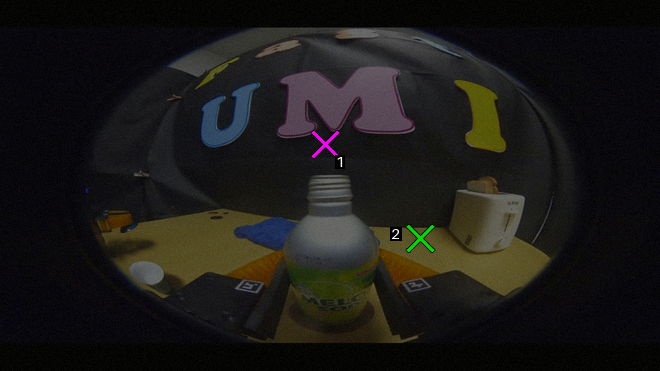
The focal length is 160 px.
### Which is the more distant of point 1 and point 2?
I think point 1.

